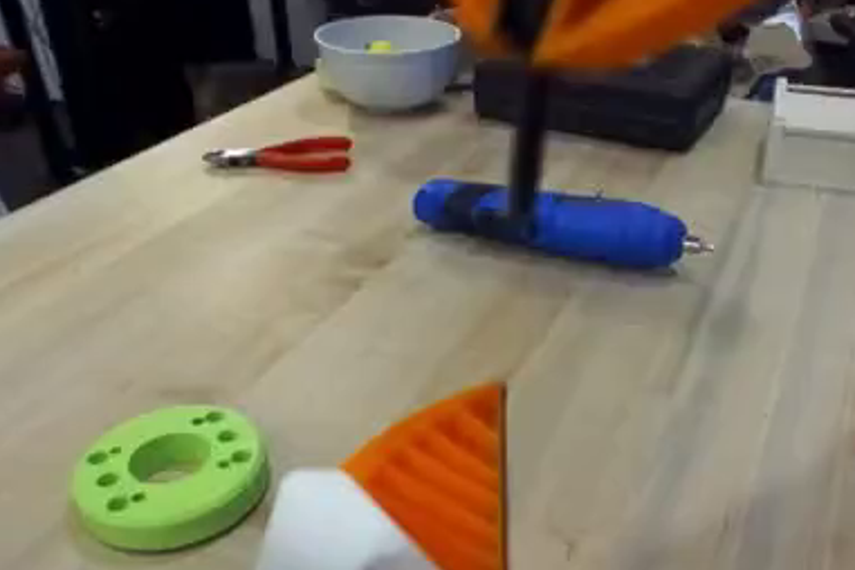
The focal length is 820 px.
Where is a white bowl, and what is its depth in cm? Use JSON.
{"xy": [396, 79], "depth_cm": 81.5}
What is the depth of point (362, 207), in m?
0.679
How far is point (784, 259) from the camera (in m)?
0.613
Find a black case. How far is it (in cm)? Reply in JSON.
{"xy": [645, 106], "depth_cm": 76.5}
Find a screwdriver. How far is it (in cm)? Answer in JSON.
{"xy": [584, 227], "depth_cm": 57.8}
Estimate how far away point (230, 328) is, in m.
0.526
